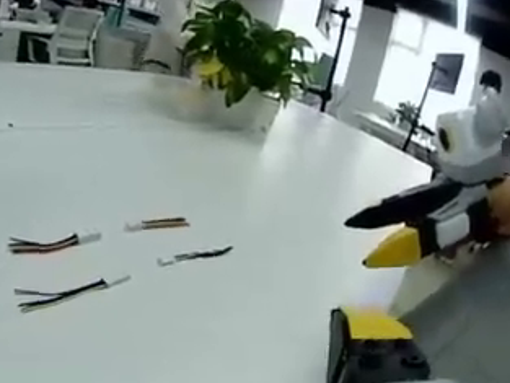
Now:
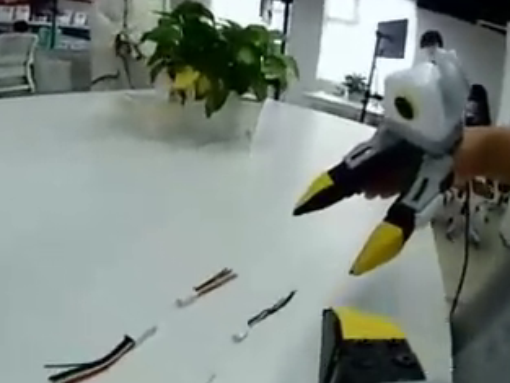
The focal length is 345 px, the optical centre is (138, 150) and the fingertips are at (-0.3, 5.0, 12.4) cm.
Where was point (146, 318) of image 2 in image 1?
[95, 226]
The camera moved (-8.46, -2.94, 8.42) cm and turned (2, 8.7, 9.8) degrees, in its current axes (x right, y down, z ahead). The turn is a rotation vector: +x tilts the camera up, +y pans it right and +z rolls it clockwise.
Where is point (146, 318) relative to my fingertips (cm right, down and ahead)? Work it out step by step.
Match in image 1: (95, 226)
Lens distortion: large, but it has little effect on this depth
With the camera's turn undone = (95, 226) rotated by (-2, -8.7, -9.8) degrees = (55, 252)
Disparity in x = 55 - 146 = -91 px
Pixels from centre = 55 - 138 = -83 px
Depth = (focal length × move right - pixels from centre × move ahead) / disparity = (345 × (-8.46) - (-83) × 8.42) / (-91) = (-2918.7 - (-698.86)) / (-91) = -2219.84 / (-91) = 24.4 cm
Right of the camera ≈ 0.6 cm
Down from the camera ≈ 12.9 cm
Offset = (right, down, depth) - fingertips = (0.6, 12.9, 24.4) - (-0.3, 5.0, 12.4) = (0.9, 7.9, 12.0) cm
Between the fingers? no
